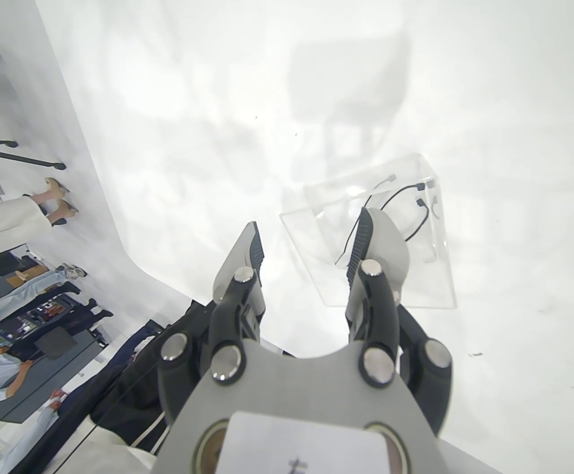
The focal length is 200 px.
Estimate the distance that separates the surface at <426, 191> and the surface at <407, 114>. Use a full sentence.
The Euclidean distance from the surface at <426, 191> to the surface at <407, 114> measures 5.1 cm.
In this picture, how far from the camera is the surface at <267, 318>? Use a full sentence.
Seen from the camera, the surface at <267, 318> lies at a depth of 29.0 cm.
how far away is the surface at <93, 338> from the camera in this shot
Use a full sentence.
In camera coordinates, the surface at <93, 338> has a depth of 297.6 cm.
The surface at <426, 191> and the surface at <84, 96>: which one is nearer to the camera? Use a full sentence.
Weighing the surface at <426, 191> against the surface at <84, 96> for camera distance, the nearer is the surface at <426, 191>.
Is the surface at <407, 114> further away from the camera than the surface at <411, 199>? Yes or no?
no
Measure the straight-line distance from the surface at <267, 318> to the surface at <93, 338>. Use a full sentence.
The actual distance between the surface at <267, 318> and the surface at <93, 338> is close to 439.9 cm.
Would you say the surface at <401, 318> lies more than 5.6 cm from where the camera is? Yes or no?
yes
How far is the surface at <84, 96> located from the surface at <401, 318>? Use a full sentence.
Measured in 3D, the distance from the surface at <84, 96> to the surface at <401, 318> is 31.2 cm.
